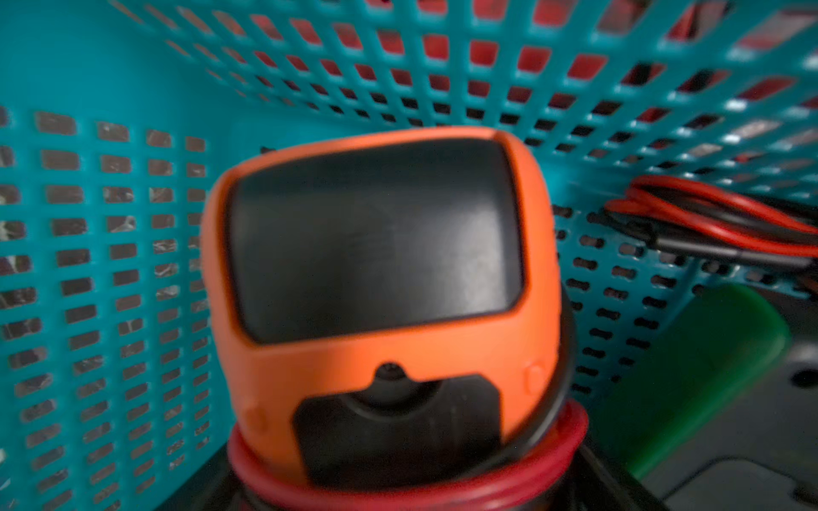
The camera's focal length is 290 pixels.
Going 7 cm along the direction the fingers point: short of the basket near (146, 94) still? Return a boolean.

False

Right or left: which way to slide the gripper toward the basket?

Left.

What vertical correction in the tool frame aligns the tool tip with the basket?

9.0 cm up.

